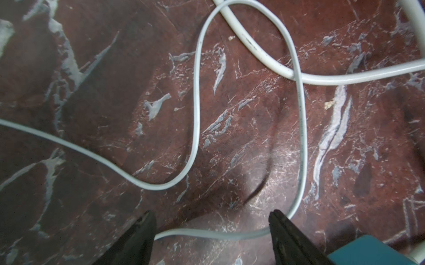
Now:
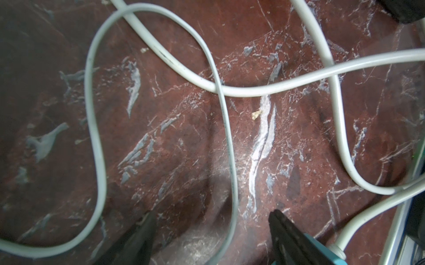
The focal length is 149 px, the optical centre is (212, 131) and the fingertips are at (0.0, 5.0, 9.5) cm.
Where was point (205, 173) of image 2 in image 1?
[273, 153]
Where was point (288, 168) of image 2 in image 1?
[358, 164]
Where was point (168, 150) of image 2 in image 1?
[242, 126]
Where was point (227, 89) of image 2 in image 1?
[304, 76]
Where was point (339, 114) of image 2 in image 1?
out of view
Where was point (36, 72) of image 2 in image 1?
[154, 53]
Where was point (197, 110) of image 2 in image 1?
[271, 94]
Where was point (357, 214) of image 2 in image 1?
out of view
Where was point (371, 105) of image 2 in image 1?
out of view
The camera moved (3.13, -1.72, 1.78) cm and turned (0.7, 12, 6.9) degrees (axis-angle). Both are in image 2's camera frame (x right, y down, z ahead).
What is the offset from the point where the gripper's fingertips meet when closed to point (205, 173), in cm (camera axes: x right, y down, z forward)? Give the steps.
Match in image 1: (273, 153)
Lens distortion: small
Without the rotation = (273, 153) rotated by (-0.7, -12, -6.9) degrees = (241, 148)
Shift in x = 241 − 205 = 36 px
Pixels from centre = 241 − 212 = 29 px
Depth = (focal length × move right − pixels from centre × move ahead) / shift = (149 × 3.13 − 29 × 1.78) / 36 = (466.37 − 51.62) / 36 = 414.75 / 36 = 11.5 cm
Right of the camera = (x − centre x) × depth / focal length = (205 − 212) × 11.5 / 149 = -0.5 cm
Down from the camera = (y − centre y) × depth / focal length = (173 − 131) × 11.5 / 149 = 3.2 cm
Offset = (right, down, depth) − fingertips = (-0.5, 3.2, 11.5) − (0.0, 5.0, 9.5) = (-0.5, -1.8, 2.0) cm
Would closing now pinch that exact spot? no
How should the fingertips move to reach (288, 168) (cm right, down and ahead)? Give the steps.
Match in image 1: (358, 164)
Lens distortion: small
Without the rotation = (358, 164) rotated by (-0.7, -12, -6.9) degrees = (309, 147)
Shift in x = 309 − 288 = 21 px
Pixels from centre = 309 − 212 = 97 px
Depth = (focal length × move right − pixels from centre × move ahead) / shift = (149 × 3.13 − 97 × 1.78) / 21 = (466.37 − 172.66) / 21 = 293.71 / 21 = 14.0 cm
Right of the camera ≈ 7.2 cm
Down from the camera ≈ 3.3 cm
Offset = (right, down, depth) − fingertips = (7.2, 3.3, 14.0) − (0.0, 5.0, 9.5) = (7.2, -1.7, 4.5) cm
Would closing now pinch that exact spot? no
